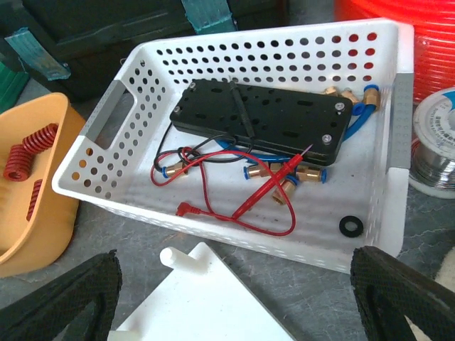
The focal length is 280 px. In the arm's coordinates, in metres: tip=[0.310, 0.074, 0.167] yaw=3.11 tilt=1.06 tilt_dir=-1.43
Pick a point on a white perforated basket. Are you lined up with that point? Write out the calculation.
White perforated basket: at (234, 64)
Going straight down, the gripper lands at: (286, 309)
Gap right in the image ≈ -0.025 m
Gap up in the image ≈ 0.249 m
Image right, in the arm's axes = (cos(yaw), sin(yaw)) = (cos(3.11), sin(3.11)) = (-1.000, 0.032)
Image up, in the arm's axes = (-sin(yaw), cos(yaw)) = (-0.032, -1.000)
Move = gap right × image right + gap up × image up = -0.025 × (-1.000, 0.032) + 0.249 × (-0.032, -1.000) = (0.017, -0.250) m
New position = tip + move = (0.310, 0.074) + (0.017, -0.250) = (0.327, -0.176) m
Length of the move = √(0.017² + (-0.250)²) = 0.251 m
Lined up (within 0.02 m)? 0.251 ≥ 0.02, so no
